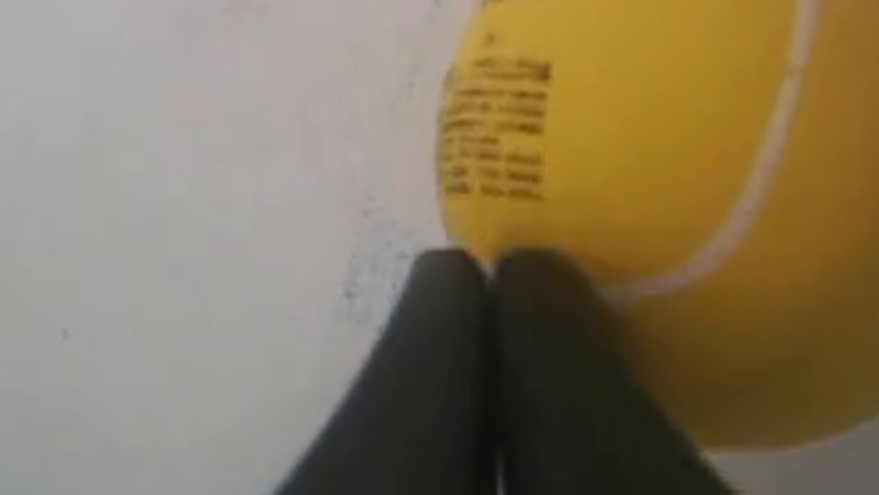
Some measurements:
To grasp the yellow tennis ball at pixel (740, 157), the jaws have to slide right.
